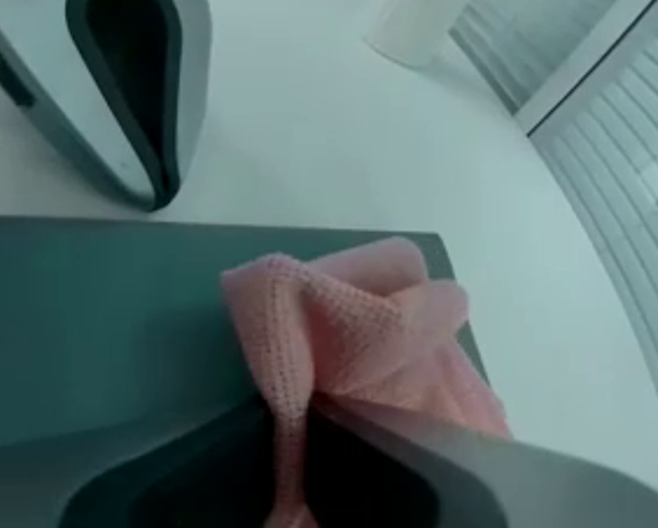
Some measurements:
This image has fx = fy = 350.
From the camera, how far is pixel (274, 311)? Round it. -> 10 cm
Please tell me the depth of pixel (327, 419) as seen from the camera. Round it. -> 10 cm
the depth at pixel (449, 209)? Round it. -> 23 cm
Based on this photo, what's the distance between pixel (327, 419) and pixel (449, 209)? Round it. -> 17 cm
